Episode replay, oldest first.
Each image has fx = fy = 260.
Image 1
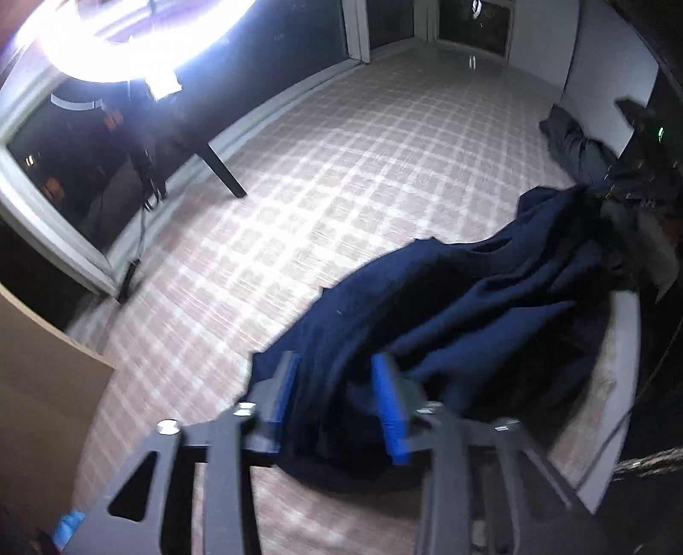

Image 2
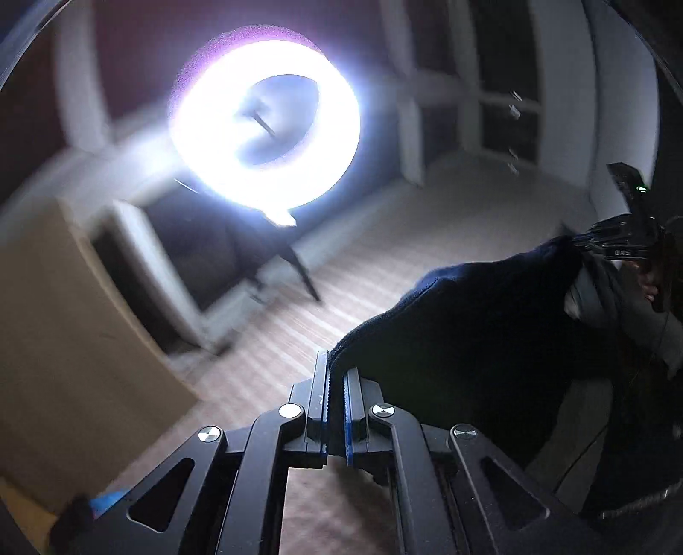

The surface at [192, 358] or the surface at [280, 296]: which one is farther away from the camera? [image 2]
the surface at [280, 296]
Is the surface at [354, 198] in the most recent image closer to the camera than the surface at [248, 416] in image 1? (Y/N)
N
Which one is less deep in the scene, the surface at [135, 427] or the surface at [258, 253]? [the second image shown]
the surface at [135, 427]
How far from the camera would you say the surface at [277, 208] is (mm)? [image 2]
approx. 376 mm
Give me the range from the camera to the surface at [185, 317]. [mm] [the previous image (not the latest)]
approx. 235 mm
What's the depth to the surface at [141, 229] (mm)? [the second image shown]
approx. 291 mm
